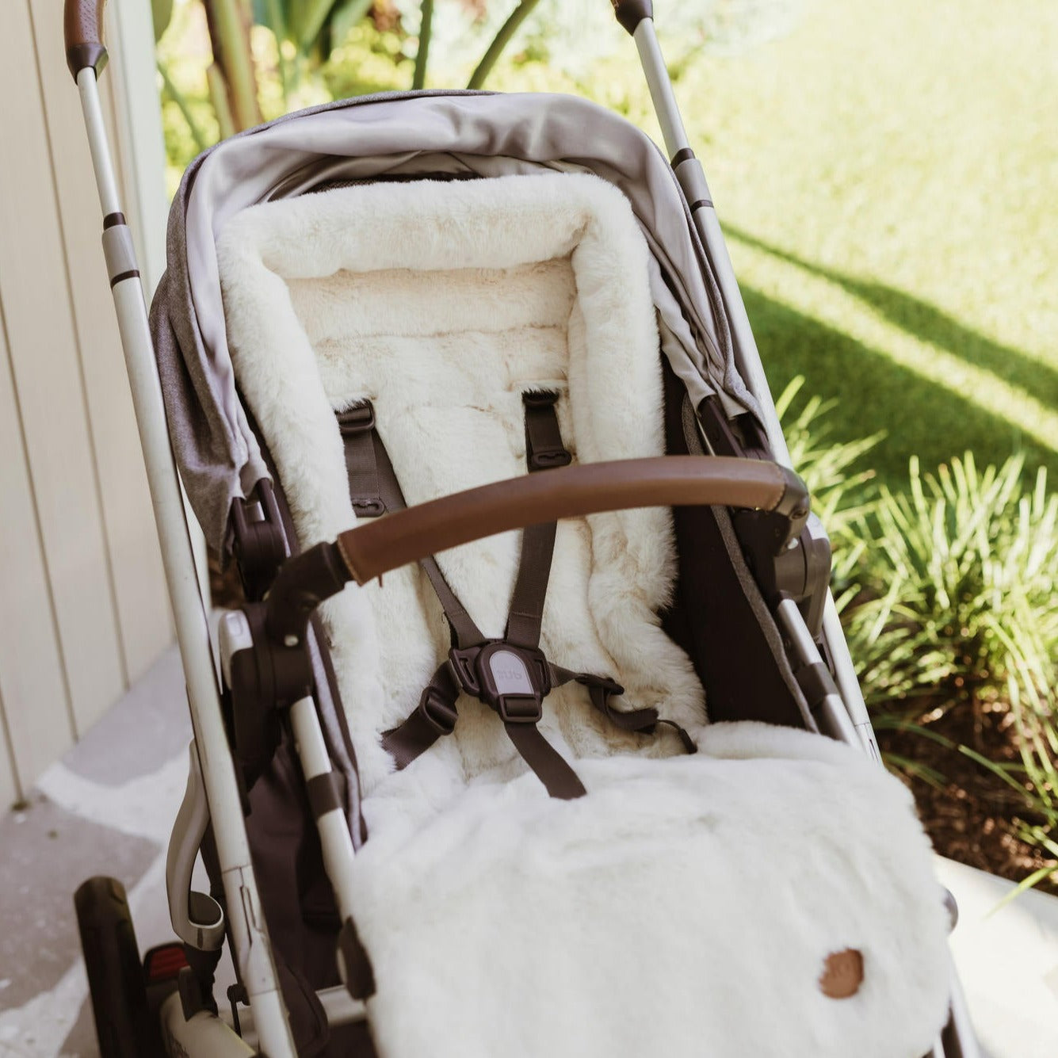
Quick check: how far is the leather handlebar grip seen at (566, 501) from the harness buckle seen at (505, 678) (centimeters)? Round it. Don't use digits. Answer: Thirty-three centimetres
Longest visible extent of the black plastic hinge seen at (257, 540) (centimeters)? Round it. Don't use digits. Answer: Nine centimetres
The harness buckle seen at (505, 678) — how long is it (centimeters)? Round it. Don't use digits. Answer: Eight centimetres
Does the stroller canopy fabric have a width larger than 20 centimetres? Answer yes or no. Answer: Yes
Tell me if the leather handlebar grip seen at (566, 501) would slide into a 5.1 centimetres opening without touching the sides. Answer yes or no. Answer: Yes
